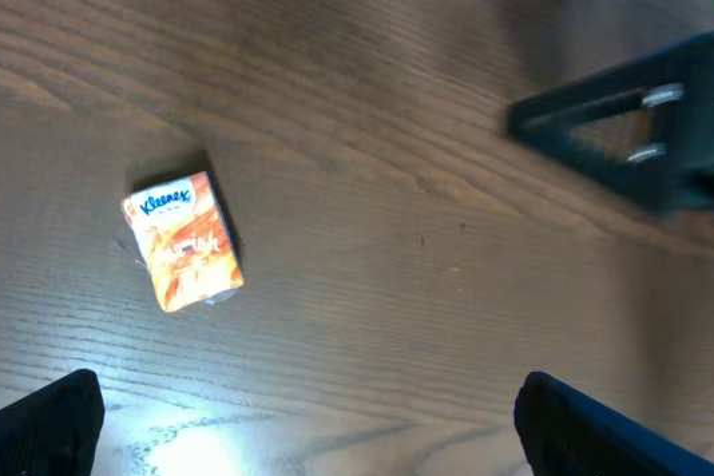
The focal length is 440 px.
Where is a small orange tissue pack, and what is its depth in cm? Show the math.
Position in the image: (173, 213)
Opposite edges: (162, 184), (204, 299)
Apparent size = √((204 - 162)² + (299 - 184)²) = 122 px
Physical size ≈ 7.3 cm
Distance = focal length × physical size / apparent size = 440 × 7.3 / 122 = 26.3 cm
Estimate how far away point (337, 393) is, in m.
0.327
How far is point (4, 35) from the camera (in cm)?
25.4
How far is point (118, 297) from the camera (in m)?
0.282
